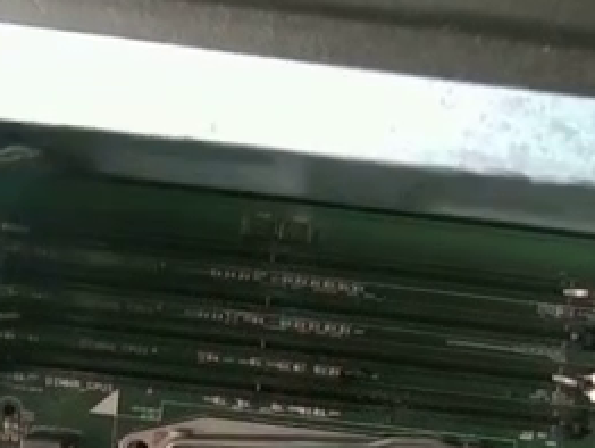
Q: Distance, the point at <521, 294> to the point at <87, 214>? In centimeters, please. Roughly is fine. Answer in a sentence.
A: Measured point to point, the point at <521, 294> and the point at <87, 214> are 11 centimeters apart.
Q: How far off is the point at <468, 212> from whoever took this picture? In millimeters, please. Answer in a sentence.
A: In this image, the depth of the point at <468, 212> is roughly 210 millimeters.
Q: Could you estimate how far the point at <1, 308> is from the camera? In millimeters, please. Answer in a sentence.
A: Seen from the camera, the point at <1, 308> lies at a depth of 214 millimeters.
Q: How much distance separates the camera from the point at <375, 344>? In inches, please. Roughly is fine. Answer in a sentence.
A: The z-distance from the camera to the point at <375, 344> is 8 inches.
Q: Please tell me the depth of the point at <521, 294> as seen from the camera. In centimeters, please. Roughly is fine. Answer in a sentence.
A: The depth of the point at <521, 294> is 21 centimeters.
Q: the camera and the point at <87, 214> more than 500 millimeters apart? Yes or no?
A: No
